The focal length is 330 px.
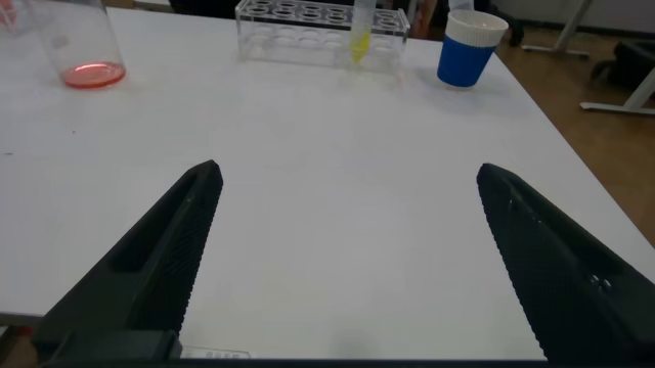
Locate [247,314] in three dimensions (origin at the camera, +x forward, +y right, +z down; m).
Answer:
(0.223, -0.052, 0.085)

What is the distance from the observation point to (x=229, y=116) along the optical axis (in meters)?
0.390

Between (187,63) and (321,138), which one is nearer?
(321,138)

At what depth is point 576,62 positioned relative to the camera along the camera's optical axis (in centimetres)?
255.4

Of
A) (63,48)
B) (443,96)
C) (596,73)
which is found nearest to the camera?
(63,48)

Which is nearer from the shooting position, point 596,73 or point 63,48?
point 63,48

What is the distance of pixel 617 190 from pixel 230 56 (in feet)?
5.837

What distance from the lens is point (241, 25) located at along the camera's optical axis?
476 millimetres

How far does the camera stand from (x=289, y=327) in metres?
0.219

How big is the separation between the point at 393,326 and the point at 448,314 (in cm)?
4.3

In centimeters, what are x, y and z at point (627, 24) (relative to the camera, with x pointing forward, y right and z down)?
(308.6, 283.8, -153.4)

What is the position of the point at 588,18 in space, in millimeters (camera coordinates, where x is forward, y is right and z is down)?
(3073, 2470, -1579)

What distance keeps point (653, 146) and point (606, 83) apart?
2.551 feet

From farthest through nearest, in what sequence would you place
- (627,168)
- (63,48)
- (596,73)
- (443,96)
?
(596,73)
(627,168)
(443,96)
(63,48)

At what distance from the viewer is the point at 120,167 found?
0.314 meters

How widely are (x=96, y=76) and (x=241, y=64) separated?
7.18 inches

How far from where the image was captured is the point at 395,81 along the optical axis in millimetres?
489

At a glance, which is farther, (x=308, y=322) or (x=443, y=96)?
(x=443, y=96)

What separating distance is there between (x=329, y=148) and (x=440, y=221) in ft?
0.453

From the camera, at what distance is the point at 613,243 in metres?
0.298

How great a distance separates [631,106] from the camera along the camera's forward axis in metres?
1.927

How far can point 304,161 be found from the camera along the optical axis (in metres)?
0.343

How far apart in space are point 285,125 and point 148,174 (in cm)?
15.3
